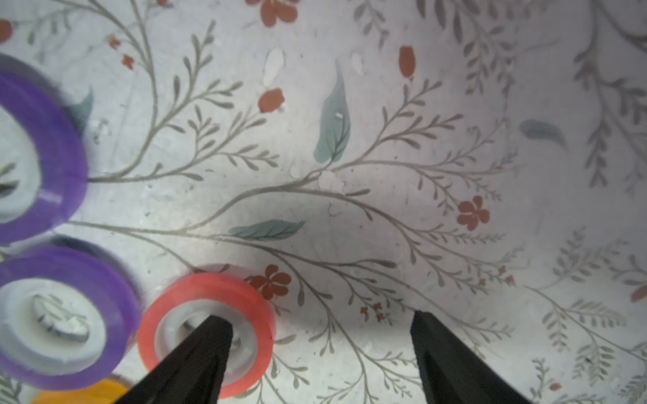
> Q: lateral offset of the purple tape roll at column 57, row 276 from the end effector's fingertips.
That's 0.096m to the left.
